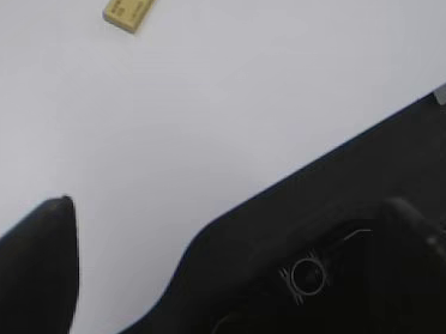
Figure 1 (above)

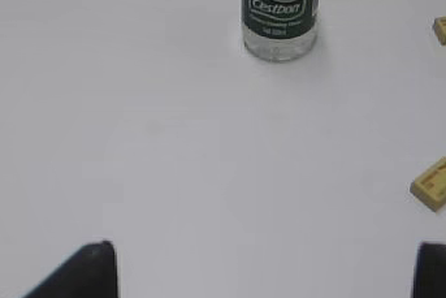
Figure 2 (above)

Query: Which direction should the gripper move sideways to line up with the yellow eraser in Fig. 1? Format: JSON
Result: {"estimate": "left"}
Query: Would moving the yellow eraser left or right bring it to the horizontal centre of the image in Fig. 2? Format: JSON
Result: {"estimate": "left"}
